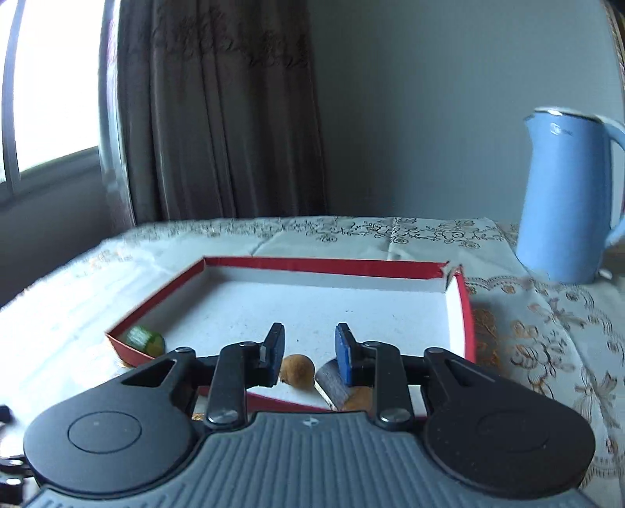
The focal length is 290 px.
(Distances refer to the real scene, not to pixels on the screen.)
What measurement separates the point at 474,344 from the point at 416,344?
6.4cm

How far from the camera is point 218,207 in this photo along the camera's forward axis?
37.41 inches

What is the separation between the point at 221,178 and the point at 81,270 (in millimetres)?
577

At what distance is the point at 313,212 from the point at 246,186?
443 millimetres

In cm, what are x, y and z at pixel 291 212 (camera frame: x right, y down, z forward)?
(-7.8, -21.2, 128.0)

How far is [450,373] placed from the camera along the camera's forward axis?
0.236 ft

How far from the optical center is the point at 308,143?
125.3 centimetres

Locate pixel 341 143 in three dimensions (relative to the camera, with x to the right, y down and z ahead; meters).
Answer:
(0.140, -0.504, 1.194)

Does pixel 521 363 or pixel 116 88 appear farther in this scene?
pixel 116 88

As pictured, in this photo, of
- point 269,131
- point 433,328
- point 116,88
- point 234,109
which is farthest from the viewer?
point 269,131

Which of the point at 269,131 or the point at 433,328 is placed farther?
the point at 269,131

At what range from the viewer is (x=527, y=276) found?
1.021ft

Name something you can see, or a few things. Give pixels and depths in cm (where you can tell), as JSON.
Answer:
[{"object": "small brown fruit", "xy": [298, 370], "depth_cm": 20.1}, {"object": "blue kettle", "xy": [566, 195]}, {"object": "dark block", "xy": [332, 381], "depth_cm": 17.7}]

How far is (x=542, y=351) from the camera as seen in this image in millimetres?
193

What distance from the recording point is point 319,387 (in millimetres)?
183

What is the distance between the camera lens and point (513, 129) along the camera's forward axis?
0.726m

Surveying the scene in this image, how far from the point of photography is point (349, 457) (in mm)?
45

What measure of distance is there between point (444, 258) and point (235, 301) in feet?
0.948
